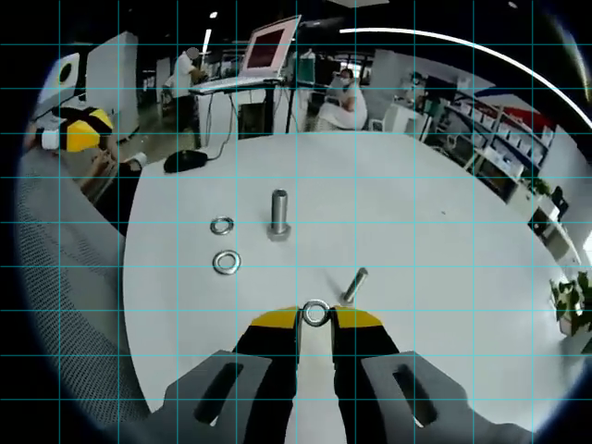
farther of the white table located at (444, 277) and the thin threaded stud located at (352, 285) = the white table
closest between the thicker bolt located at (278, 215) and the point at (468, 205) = the thicker bolt located at (278, 215)
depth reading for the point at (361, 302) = 204 mm
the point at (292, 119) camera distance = 1900 mm
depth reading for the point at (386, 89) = 3954 mm
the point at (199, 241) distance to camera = 237 mm
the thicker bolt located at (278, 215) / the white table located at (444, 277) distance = 263 mm
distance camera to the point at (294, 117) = 1882 mm
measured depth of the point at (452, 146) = 3386 mm
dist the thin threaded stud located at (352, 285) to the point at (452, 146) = 4928 mm
